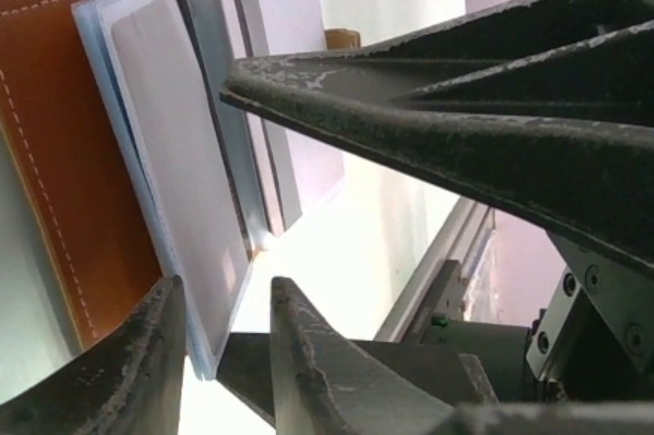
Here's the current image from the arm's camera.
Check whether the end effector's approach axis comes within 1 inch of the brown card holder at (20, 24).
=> No.
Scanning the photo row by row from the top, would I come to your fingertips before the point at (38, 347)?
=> Yes.
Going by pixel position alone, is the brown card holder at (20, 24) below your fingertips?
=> No.
